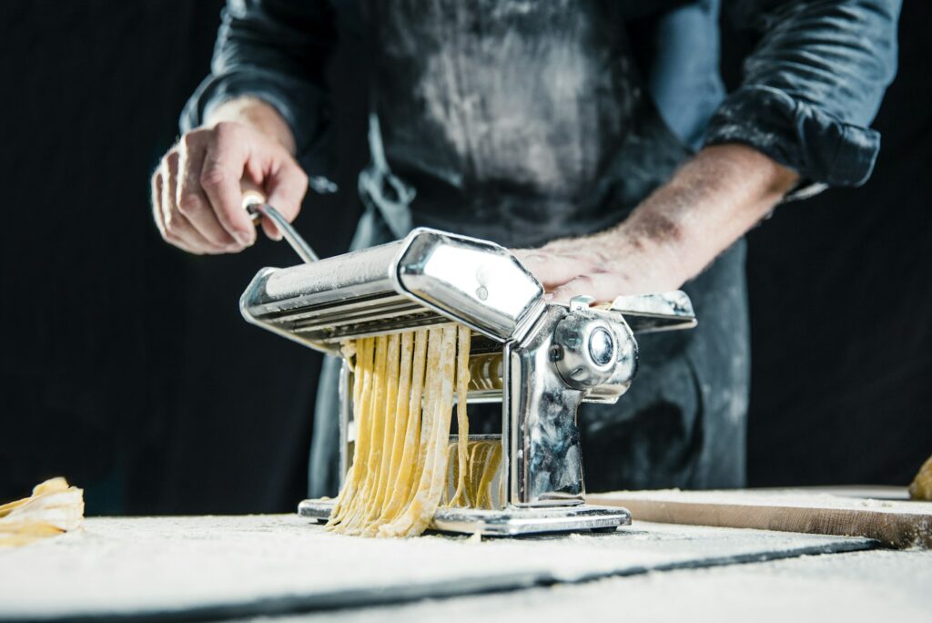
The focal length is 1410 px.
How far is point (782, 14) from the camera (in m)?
1.008
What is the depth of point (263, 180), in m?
0.969
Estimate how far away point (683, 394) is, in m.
1.004
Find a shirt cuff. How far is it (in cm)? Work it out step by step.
Location: (797, 137)
Endpoints: (719, 108), (874, 164)
Size in the image = √((874 − 719)² + (164 − 108)²) = 165 px
True size ≈ 10.8 cm
Distance = focal length × true size / size in the image = 1410 × 10.8 / 165 = 92.3 cm
